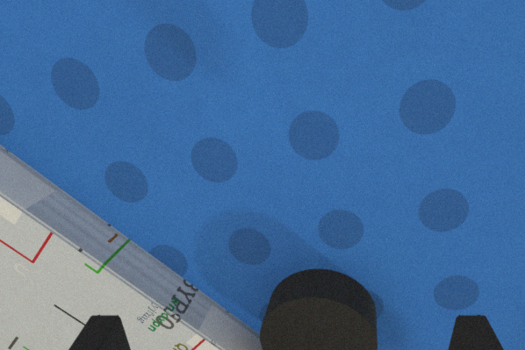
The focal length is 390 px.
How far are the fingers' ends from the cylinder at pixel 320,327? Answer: 5.0cm
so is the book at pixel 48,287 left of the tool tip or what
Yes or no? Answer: Yes
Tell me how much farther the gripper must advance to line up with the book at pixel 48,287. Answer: 4.9cm
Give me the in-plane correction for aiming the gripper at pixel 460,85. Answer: Right 5.8cm, then up 6.3cm
